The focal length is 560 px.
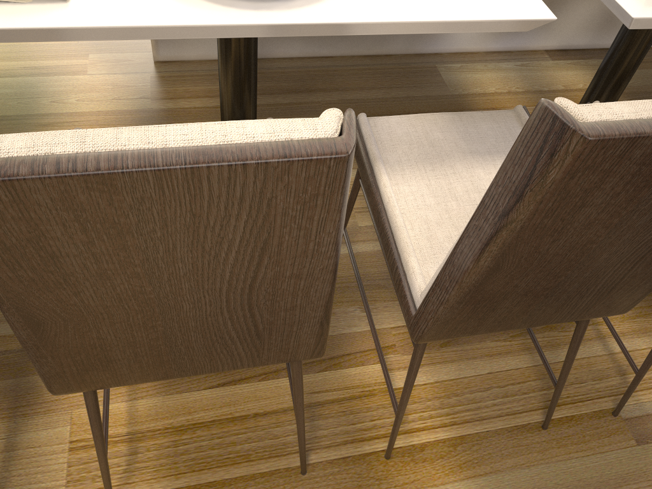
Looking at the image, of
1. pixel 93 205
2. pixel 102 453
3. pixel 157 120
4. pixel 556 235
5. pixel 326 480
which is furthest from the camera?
pixel 157 120

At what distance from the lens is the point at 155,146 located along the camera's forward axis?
1.53 feet

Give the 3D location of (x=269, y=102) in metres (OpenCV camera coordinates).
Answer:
(-0.20, -0.41, 1.95)

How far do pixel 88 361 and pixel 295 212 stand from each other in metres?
0.39

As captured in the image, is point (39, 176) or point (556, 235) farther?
point (556, 235)

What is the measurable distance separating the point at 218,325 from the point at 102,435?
0.41m

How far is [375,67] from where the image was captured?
215 cm

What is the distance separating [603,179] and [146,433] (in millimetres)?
1024

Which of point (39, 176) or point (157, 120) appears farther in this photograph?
point (157, 120)

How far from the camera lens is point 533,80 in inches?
86.8

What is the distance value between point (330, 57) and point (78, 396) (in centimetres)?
148

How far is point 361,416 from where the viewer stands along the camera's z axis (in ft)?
4.15

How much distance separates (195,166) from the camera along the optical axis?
0.46 metres

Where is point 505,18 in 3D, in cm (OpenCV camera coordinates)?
(30, -34, 96)

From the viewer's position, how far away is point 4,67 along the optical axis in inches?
75.6

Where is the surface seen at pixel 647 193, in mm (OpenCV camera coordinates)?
(370, -31, 649)

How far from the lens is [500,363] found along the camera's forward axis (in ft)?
4.55

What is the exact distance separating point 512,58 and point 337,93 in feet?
2.60

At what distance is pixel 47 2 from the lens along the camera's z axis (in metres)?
0.84

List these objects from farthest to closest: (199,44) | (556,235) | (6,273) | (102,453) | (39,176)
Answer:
1. (199,44)
2. (102,453)
3. (556,235)
4. (6,273)
5. (39,176)

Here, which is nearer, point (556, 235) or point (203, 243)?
point (203, 243)

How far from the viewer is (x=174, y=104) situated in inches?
74.4

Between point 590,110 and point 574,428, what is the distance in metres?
0.99
